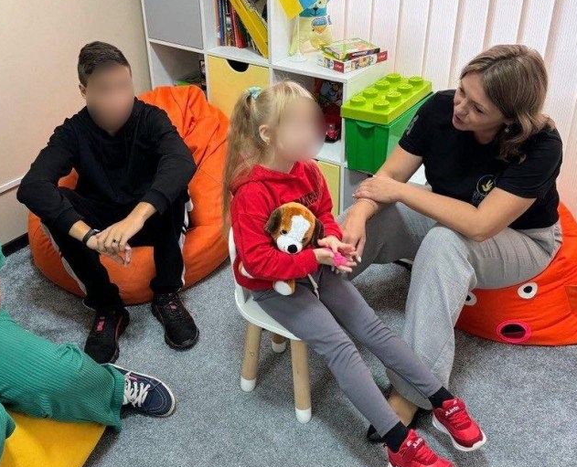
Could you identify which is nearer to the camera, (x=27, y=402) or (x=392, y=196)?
(x=27, y=402)

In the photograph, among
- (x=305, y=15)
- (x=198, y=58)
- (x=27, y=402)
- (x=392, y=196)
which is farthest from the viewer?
(x=198, y=58)

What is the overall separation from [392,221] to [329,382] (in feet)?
1.55

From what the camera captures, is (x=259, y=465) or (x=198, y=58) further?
(x=198, y=58)

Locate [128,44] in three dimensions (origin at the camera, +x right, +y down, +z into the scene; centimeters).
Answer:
(-66, -78, 255)

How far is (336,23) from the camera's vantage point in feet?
7.83

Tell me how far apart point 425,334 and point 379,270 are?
26.2 inches

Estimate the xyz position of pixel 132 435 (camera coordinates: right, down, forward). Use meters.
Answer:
(-0.40, 0.51, 1.64)

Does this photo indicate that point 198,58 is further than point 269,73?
Yes

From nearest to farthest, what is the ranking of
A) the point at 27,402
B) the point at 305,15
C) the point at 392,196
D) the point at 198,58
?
the point at 27,402, the point at 392,196, the point at 305,15, the point at 198,58

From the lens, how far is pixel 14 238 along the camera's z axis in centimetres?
236

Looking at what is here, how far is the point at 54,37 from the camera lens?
224 cm

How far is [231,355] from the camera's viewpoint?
1.88 m

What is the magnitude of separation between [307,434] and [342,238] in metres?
0.50

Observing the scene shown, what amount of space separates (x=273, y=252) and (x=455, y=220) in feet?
1.65

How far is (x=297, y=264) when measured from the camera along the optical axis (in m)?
1.43

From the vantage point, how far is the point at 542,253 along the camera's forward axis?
1767 millimetres

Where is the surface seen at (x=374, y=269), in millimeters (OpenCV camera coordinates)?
(290, 119, 2233)

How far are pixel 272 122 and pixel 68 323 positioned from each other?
105 cm

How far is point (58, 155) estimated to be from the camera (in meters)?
1.85

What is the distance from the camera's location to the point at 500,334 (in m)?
1.90

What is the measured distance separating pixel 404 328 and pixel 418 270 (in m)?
0.15

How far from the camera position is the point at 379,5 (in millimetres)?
2250
